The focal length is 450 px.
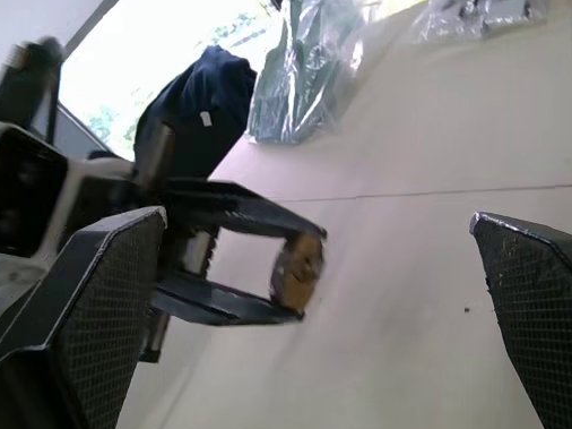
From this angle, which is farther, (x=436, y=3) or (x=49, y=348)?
(x=436, y=3)

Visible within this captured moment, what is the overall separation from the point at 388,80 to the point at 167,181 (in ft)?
1.229

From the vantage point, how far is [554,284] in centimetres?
7.3

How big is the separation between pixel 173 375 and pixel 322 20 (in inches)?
17.48

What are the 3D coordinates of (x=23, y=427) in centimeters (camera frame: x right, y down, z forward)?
(-3.3, 2.7, 5.6)

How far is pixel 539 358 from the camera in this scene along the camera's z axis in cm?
7.7

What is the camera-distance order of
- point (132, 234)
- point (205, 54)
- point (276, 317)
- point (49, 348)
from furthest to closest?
point (205, 54)
point (276, 317)
point (132, 234)
point (49, 348)

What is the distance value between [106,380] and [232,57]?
922 mm

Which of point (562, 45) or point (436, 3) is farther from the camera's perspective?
point (436, 3)

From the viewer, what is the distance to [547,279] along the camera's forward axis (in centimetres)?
7.5

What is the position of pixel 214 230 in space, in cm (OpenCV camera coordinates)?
(-3.0, 0.7, 18.4)

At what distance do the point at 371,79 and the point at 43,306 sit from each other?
0.505m

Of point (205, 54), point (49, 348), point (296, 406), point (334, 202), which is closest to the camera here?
point (49, 348)

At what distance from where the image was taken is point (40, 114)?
0.504ft

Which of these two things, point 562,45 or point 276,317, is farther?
point 562,45

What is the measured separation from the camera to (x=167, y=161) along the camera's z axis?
0.587 feet

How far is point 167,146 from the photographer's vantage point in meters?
0.179

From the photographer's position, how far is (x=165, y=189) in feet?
0.580

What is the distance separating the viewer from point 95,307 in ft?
0.217

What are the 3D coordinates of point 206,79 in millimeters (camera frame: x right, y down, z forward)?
(-168, -284, 935)

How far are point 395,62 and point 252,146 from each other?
0.236 m

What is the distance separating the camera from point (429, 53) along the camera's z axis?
0.469 metres
